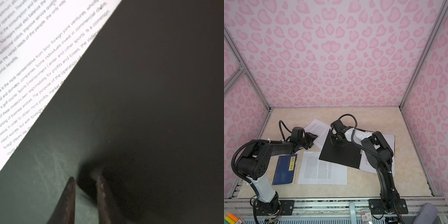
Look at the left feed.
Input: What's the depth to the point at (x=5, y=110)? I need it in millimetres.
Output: Seen from the camera, the point at (x=5, y=110) lies at a depth of 97 millimetres.
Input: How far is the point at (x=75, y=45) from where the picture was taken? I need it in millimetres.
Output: From where the picture was taken, the point at (x=75, y=45) is about 92 millimetres away.
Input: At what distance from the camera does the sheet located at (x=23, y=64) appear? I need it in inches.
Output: From the viewpoint of this photo, the sheet located at (x=23, y=64) is 3.7 inches away.
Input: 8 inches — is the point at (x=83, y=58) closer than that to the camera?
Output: Yes.
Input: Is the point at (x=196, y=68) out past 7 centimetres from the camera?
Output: Yes.
